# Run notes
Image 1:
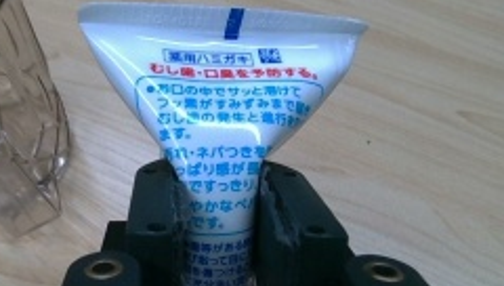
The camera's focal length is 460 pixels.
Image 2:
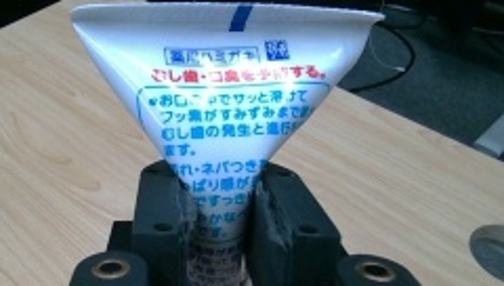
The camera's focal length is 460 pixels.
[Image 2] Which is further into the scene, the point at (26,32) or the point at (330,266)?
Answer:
The point at (26,32) sits farther back.
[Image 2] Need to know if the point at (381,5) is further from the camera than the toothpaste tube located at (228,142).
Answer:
Yes
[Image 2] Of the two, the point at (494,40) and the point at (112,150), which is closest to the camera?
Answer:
It's the point at (112,150).
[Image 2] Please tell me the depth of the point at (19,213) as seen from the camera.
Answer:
324 mm from the camera.
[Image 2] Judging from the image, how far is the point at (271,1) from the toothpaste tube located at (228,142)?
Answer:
Around 1460 mm.
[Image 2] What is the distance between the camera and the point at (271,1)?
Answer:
Roughly 1486 mm.
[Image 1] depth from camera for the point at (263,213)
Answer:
Depth: 93 mm.
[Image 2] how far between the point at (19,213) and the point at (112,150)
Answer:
That's roughly 94 mm.
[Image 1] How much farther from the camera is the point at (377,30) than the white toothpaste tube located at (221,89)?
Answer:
by 196 mm
